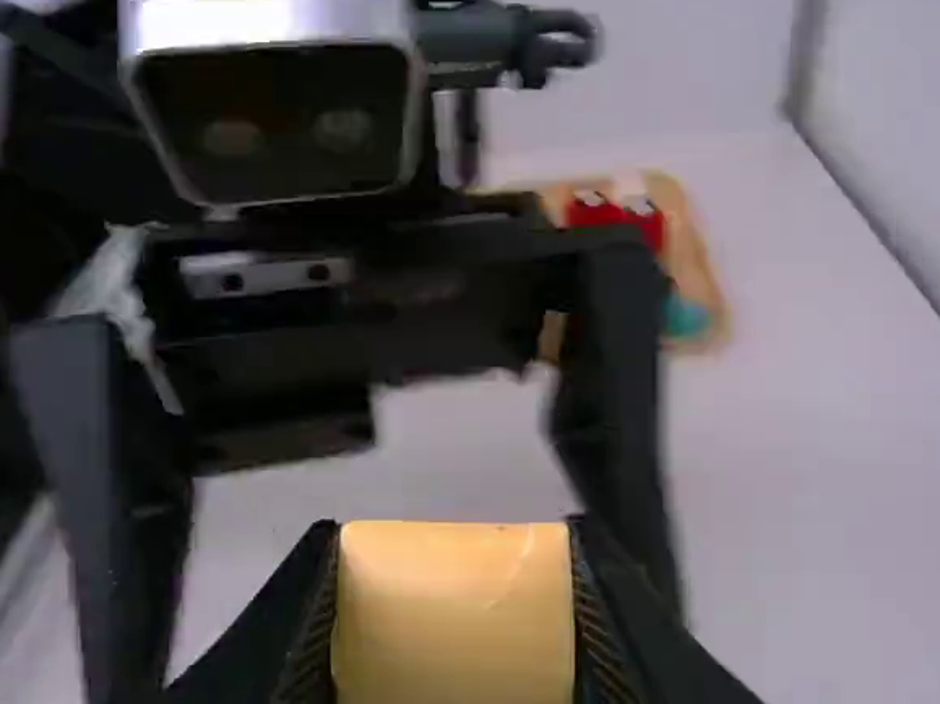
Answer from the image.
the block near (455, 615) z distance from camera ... 8 cm
